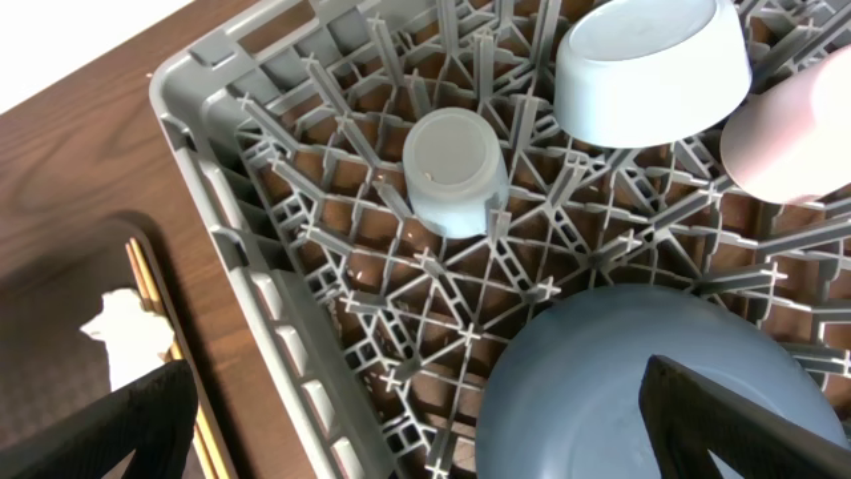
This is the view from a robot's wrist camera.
**The gripper won't move. Which way, right or left in this image, does the white bowl @ (652, 60) have to travel to get in line with it? Answer in JSON.**
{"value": "left"}

**Is the end effector's horizontal position to the right of the white tissue? Answer in JSON.**
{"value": true}

**Against the white bowl @ (652, 60), is the white tissue nearer to or farther from the camera? Reply closer or farther. Answer in JSON.**
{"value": "farther"}

